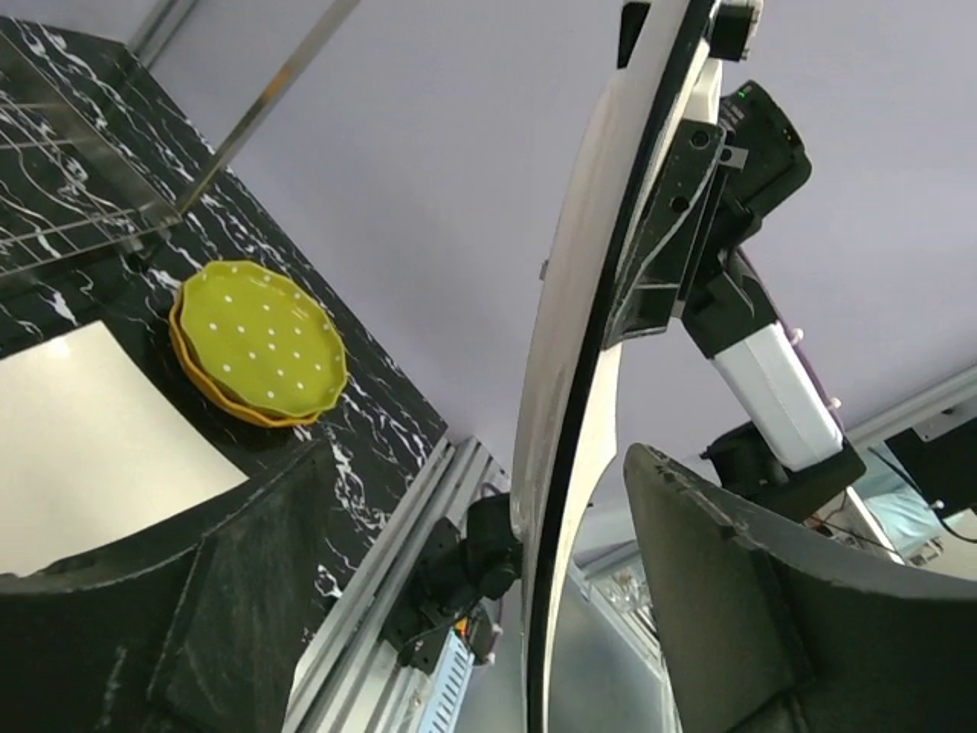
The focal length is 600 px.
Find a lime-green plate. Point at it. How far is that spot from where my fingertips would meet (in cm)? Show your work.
Where the fingertips would meet: pixel (483, 449), depth ≈ 14.9 cm
Lime-green plate: pixel (263, 339), depth ≈ 64.4 cm
Ahead = object depth − fingertip depth = 64.4 − 14.9 = 49.5 cm
Right of the fingertips ≈ -24.5 cm
Down from the fingertips ≈ -5.4 cm
Distance = √(ahead² + right² + down²) = √(49.5² + (-24.5)² + (-5.4)²) = 55.5 cm
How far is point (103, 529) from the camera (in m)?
0.43
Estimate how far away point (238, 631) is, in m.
0.09
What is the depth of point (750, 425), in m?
0.57
